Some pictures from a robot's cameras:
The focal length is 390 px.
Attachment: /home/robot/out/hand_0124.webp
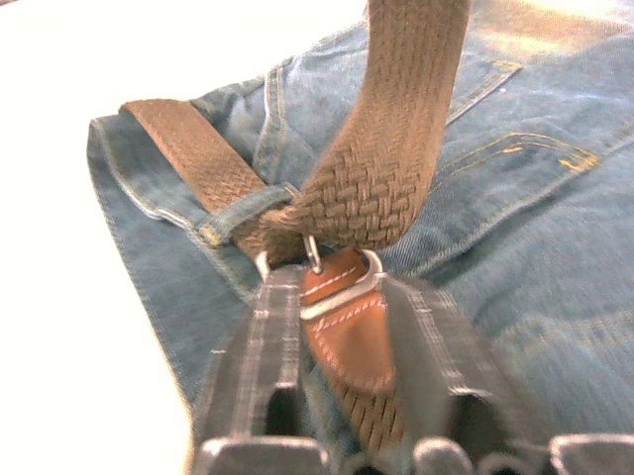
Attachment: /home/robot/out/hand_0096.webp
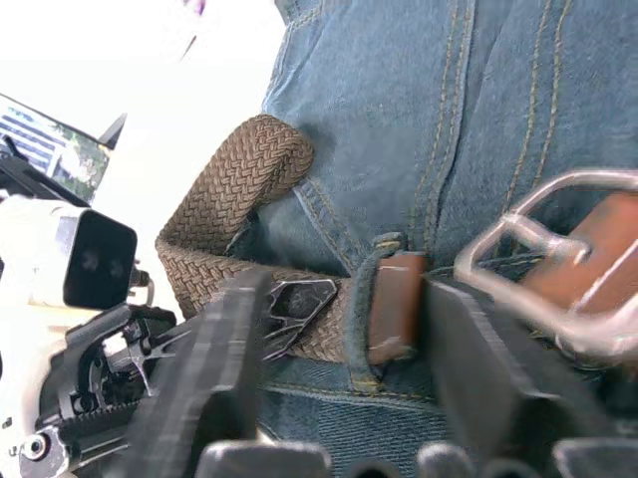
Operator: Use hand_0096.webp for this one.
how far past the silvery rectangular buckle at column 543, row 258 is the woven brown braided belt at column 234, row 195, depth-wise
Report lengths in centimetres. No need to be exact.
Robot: Roughly 9 centimetres farther from the camera.
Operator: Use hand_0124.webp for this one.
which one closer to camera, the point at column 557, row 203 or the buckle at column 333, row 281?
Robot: The buckle at column 333, row 281, I think.
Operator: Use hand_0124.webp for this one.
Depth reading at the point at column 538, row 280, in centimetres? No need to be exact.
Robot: Roughly 14 centimetres.
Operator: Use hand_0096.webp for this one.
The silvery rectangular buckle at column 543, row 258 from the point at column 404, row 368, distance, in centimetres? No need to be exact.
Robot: Around 5 centimetres.
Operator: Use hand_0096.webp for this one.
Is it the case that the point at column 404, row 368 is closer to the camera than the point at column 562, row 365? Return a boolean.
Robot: False
